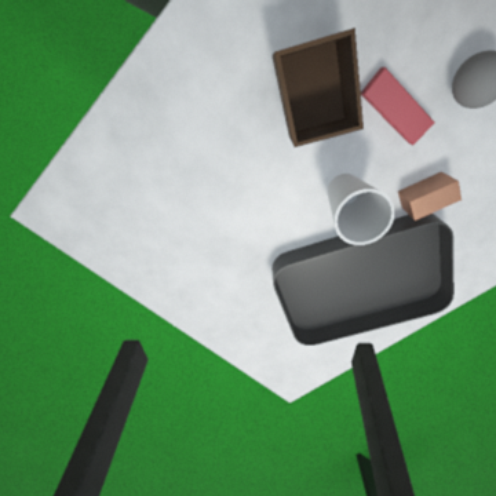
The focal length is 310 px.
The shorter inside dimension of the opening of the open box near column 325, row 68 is 6.8 cm.
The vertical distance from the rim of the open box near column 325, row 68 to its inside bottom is 6.8 cm.
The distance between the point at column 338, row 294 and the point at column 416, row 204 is 19.9 cm.
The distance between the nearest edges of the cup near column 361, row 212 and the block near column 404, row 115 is 7.2 cm.
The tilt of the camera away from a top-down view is 29°.
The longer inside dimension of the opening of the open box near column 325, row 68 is 8.0 cm.
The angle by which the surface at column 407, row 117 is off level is 0°.
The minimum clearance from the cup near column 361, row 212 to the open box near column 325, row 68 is 5.8 cm.
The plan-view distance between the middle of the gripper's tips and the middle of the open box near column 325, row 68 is 10.6 cm.
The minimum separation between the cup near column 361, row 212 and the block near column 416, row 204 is 4.9 cm.
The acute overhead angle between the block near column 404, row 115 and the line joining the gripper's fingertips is 37°.
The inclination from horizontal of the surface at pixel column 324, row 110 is 0°.
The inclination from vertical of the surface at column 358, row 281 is 90°.
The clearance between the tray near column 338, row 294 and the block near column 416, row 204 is 1.3 cm.
